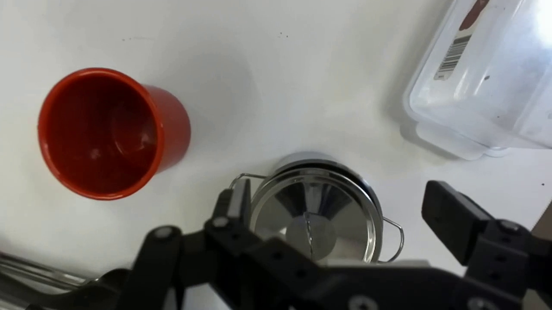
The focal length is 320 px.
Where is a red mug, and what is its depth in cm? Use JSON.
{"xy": [101, 133], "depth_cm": 29.0}
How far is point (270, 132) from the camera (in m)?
0.295
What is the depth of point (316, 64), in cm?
28.7
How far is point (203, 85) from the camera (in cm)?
29.8
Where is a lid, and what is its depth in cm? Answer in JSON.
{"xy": [336, 207], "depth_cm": 21.6}
